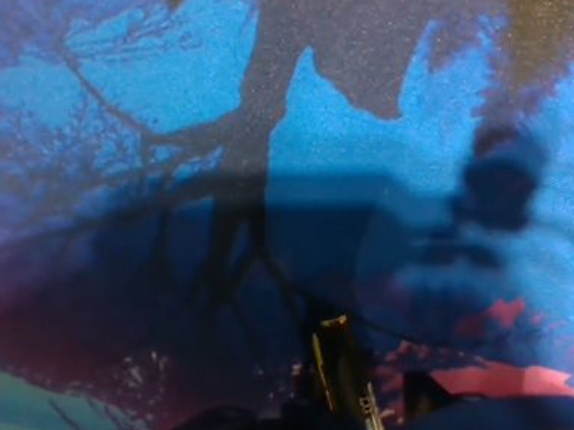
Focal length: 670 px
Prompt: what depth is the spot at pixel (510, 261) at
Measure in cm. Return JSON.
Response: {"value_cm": 22.3}

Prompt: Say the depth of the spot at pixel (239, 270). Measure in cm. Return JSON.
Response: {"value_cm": 21.7}

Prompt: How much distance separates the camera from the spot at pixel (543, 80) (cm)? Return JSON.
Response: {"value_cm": 21.5}

